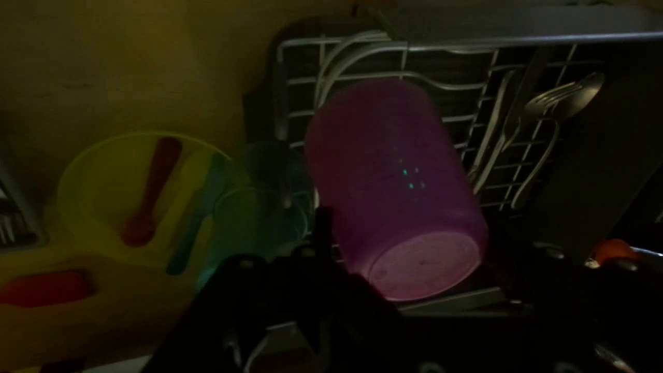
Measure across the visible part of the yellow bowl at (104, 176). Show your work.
Real span ~ 12.1 cm
Edge pixels: (78, 155), (187, 218)
Span in pixels = sqrt((187 - 78)**2 + (218 - 155)**2) = 126 px
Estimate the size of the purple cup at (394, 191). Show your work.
Real span ~ 9.9 cm
Edge pixels: (350, 86), (437, 293)
Span in pixels = sqrt((437 - 350)**2 + (293 - 86)**2) = 225 px
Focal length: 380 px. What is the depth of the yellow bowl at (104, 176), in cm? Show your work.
Depth = focal length * real span / span in pixels = 380 * 12.1 / 126 = 36.5 cm
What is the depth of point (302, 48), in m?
0.293
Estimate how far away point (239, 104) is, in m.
0.363
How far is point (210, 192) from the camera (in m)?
0.403
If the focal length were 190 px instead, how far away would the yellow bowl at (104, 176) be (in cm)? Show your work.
Depth = focal length * real span / span in pixels = 190 * 12.1 / 126 = 18.2 cm
